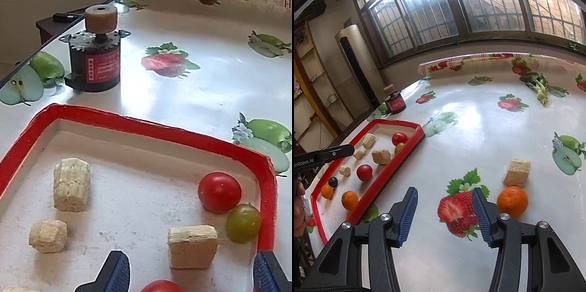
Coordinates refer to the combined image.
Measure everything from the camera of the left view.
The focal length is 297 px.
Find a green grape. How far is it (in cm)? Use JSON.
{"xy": [243, 222], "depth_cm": 21.0}
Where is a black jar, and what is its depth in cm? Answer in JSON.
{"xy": [93, 57], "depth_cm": 27.5}
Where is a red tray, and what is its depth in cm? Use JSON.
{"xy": [268, 173], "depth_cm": 23.5}
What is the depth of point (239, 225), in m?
0.210
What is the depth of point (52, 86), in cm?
29.9
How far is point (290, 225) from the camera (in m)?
0.239
